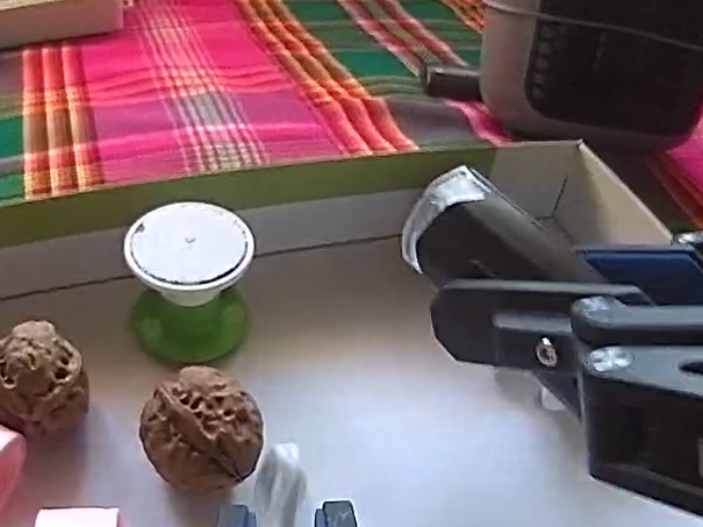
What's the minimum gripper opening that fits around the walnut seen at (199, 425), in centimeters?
2.7 cm
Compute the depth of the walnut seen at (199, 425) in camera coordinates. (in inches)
Approximately 6.2 in.
